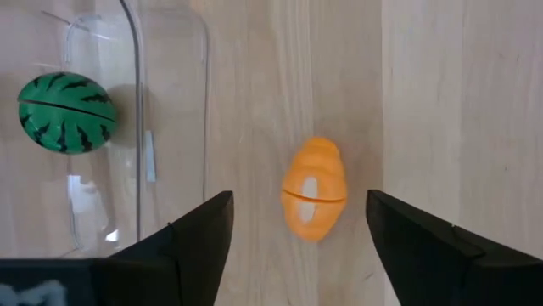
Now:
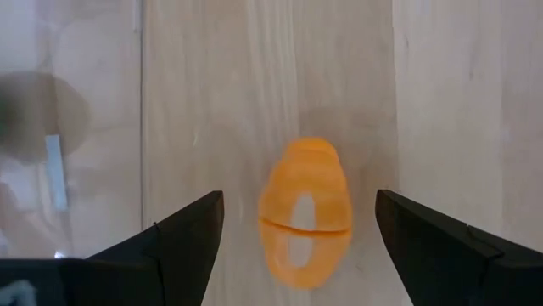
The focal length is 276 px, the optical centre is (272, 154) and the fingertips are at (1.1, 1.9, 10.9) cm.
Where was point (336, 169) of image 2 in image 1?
[336, 159]
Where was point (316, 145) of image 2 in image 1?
[323, 143]
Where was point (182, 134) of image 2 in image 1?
[232, 134]
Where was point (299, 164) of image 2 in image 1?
[310, 155]
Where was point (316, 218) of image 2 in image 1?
[318, 191]
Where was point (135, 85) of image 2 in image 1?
[201, 99]
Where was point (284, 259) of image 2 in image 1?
[297, 217]
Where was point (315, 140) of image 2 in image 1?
[323, 139]
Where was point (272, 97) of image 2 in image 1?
[295, 109]
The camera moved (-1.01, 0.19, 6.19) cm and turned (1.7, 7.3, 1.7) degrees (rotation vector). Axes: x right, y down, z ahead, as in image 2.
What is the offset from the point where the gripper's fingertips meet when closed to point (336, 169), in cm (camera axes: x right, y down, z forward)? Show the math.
In image 1: (336, 159)
Lens distortion: small
Without the rotation = (336, 159) rotated by (-1.7, -7.3, -1.7) degrees = (300, 166)
Shift in x = 300 - 336 = -36 px
Pixels from centre = 300 - 272 = 28 px
Depth = (focal length × move right - pixels from centre × move ahead) / shift = (276 × (-1.01) - 28 × 6.19) / (-36) = (-278.76 - 173.32) / (-36) = -452.08 / (-36) = 12.6 cm
Right of the camera = (x - centre x) × depth / focal length = (336 - 272) × 12.6 / 276 = 2.9 cm
Down from the camera = (y - centre y) × depth / focal length = (169 - 154) × 12.6 / 276 = 0.7 cm
Offset = (right, down, depth) - fingertips = (2.9, 0.7, 12.6) - (1.1, 1.9, 10.9) = (1.8, -1.2, 1.7) cm
Between the fingers? no
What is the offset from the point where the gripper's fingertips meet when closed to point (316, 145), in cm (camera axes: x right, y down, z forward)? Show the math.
In image 1: (323, 143)
Lens distortion: small
Without the rotation = (323, 143) rotated by (-1.7, -7.3, -1.7) degrees = (287, 150)
Shift in x = 287 - 316 = -29 px
Pixels from centre = 287 - 272 = 15 px
Depth = (focal length × move right - pixels from centre × move ahead) / shift = (276 × (-1.01) - 15 × 6.19) / (-29) = (-278.76 - 92.85) / (-29) = -371.61 / (-29) = 12.8 cm
Right of the camera = (x - centre x) × depth / focal length = (316 - 272) × 12.8 / 276 = 2.0 cm
Down from the camera = (y - centre y) × depth / focal length = (145 - 154) × 12.8 / 276 = -0.4 cm
Offset = (right, down, depth) - fingertips = (2.0, -0.4, 12.8) - (1.1, 1.9, 10.9) = (0.9, -2.3, 1.9) cm
Between the fingers? no
